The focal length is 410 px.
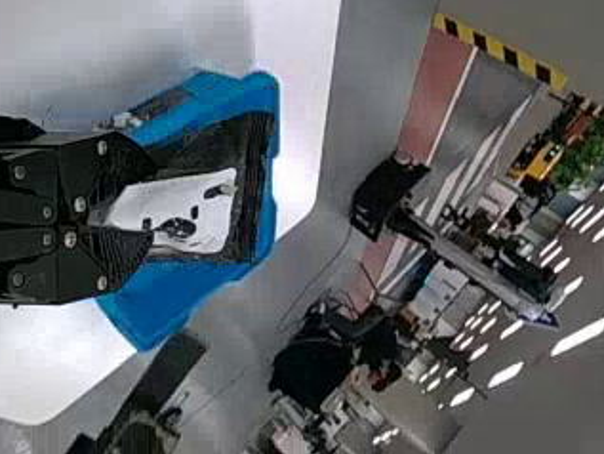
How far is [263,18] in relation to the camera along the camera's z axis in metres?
0.426

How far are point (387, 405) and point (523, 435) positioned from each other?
97.46 inches

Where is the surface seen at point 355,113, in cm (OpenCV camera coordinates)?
(31.6, -68.0, 248.2)

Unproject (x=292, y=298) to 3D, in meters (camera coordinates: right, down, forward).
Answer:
(-0.096, 0.682, 3.944)

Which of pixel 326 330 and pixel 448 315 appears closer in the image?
pixel 326 330

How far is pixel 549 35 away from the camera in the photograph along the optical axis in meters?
2.062

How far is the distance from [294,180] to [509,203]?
9.507 m

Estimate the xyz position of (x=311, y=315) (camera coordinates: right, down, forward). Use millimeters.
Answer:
(106, 1048, 4894)

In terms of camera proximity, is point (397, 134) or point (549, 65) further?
point (397, 134)

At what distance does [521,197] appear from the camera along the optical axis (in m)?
9.421

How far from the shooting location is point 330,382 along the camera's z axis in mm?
4958

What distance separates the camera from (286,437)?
22.568 ft

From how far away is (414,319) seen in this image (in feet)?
28.782

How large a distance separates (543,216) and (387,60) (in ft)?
29.434

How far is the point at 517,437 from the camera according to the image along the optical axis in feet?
15.799

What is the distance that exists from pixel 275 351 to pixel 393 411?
3.138 metres

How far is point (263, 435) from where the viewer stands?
682.7cm

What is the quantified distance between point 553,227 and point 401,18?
357.71 inches

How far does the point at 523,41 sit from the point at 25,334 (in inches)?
98.08

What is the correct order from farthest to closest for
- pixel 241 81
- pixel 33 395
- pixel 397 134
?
pixel 397 134
pixel 33 395
pixel 241 81

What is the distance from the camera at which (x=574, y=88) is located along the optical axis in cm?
213.7

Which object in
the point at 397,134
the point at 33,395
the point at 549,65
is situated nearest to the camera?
the point at 33,395

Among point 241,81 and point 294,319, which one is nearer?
point 241,81
